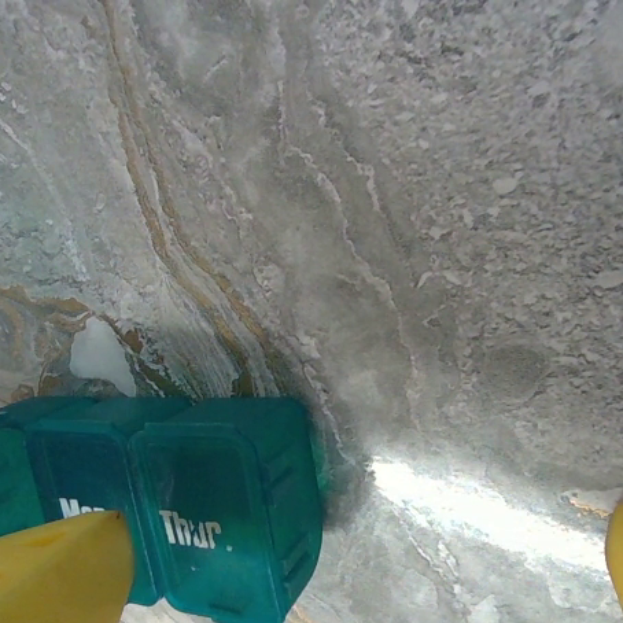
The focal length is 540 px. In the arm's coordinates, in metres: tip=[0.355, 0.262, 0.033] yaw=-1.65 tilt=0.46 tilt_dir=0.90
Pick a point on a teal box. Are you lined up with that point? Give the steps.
Teal box: pixel (229, 493)
Where the gripper would land: (400, 489)
Offset right in the image ≈ -0.024 m
Offset up in the image ≈ 0.007 m
Image right, in the arm's axes = (cos(yaw), sin(yaw)) = (cos(-1.65), sin(-1.65)) = (-0.079, -0.997)
Image up, in the arm's axes = (-sin(yaw), cos(yaw)) = (0.997, -0.079)
Move = offset right * image right + offset up * image up = -0.024 * (-0.079, -0.997) + 0.007 * (0.997, -0.079) = (0.009, 0.023) m
New position = tip + move = (0.355, 0.262) + (0.009, 0.023) = (0.364, 0.285) m
Distance to move = sqrt(0.009^2 + 0.023^2) = 0.025 m
Lined up (within 0.02 m)? 0.025 >= 0.02, so no
